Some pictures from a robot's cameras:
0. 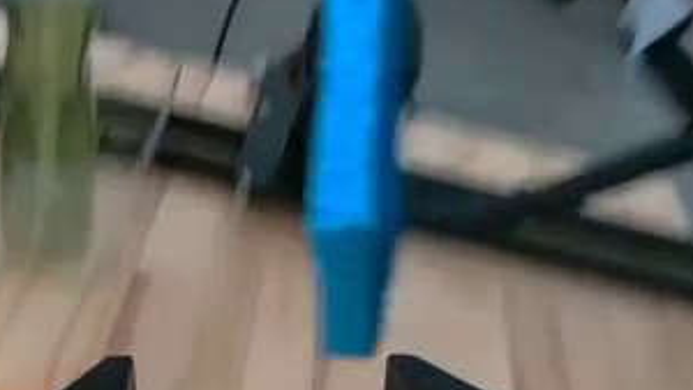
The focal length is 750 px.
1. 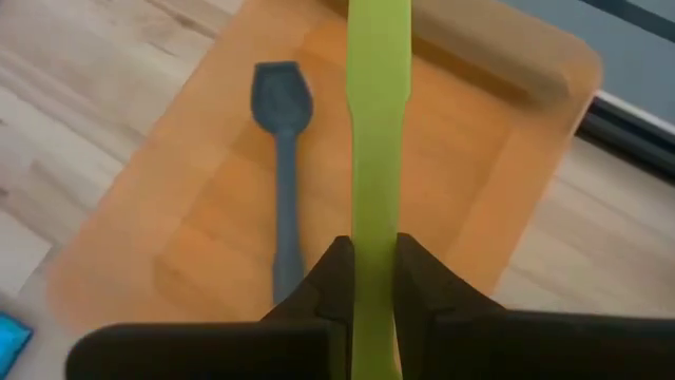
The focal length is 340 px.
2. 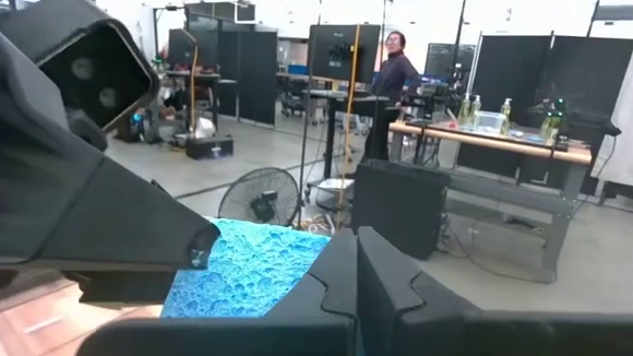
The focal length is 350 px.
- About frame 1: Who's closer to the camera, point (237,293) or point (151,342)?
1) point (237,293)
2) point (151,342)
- 2
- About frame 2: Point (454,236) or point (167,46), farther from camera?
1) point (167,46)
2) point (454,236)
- 1
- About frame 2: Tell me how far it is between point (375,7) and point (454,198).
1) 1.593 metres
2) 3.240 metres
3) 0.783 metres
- 2
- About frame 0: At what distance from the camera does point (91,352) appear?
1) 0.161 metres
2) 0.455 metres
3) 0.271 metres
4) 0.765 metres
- 2
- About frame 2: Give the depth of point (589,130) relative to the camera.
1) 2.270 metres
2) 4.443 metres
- 1
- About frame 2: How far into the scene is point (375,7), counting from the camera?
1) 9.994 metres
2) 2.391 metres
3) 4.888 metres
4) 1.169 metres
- 3
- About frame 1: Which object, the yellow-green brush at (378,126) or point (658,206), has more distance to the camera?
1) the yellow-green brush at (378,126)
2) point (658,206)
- 2
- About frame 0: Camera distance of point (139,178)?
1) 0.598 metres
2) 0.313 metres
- 1
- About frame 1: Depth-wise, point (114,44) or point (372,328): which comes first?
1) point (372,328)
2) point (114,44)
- 1
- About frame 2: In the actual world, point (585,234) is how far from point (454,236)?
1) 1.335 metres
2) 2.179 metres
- 1
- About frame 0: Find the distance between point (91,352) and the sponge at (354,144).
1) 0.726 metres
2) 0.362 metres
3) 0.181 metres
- 2
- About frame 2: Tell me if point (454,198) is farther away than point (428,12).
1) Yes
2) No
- 2
